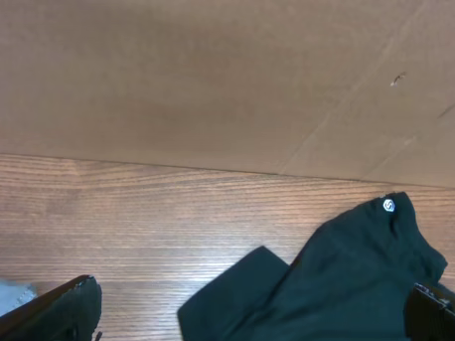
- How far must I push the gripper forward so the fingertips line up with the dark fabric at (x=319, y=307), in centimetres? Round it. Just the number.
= 24
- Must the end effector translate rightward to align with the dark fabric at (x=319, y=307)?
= Yes
